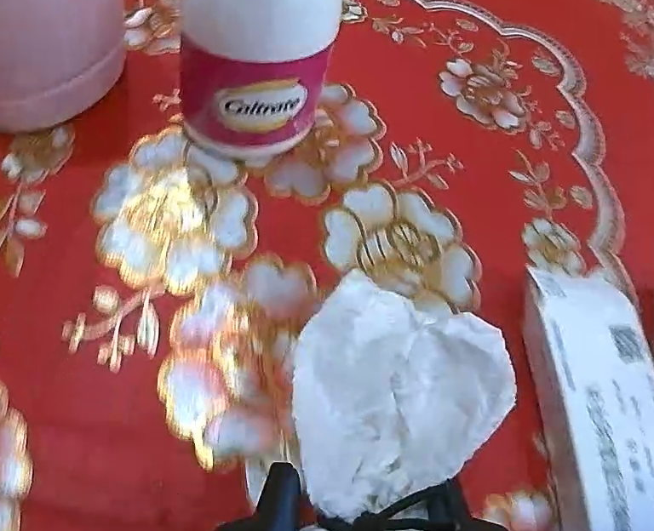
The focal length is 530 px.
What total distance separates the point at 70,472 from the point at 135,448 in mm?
20

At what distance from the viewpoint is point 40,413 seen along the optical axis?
12.6 centimetres

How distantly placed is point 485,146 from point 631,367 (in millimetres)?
108

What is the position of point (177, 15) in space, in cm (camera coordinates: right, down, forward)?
(-6.9, -11.8, 21.8)

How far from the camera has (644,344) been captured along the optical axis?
0.15 metres

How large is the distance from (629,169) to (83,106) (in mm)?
246

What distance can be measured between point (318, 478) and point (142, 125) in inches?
5.51

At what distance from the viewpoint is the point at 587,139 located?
0.23m

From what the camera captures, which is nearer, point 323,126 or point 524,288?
point 524,288

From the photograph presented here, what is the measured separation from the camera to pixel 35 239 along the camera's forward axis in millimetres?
151

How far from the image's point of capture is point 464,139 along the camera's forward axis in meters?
0.21

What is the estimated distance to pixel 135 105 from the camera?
185 millimetres

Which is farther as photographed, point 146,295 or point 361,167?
point 361,167

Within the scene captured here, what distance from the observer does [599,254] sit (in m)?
0.20

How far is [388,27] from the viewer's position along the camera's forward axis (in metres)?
0.24

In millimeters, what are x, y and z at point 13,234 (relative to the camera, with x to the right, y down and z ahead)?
(-103, -14, 151)

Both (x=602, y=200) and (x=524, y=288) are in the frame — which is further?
(x=602, y=200)
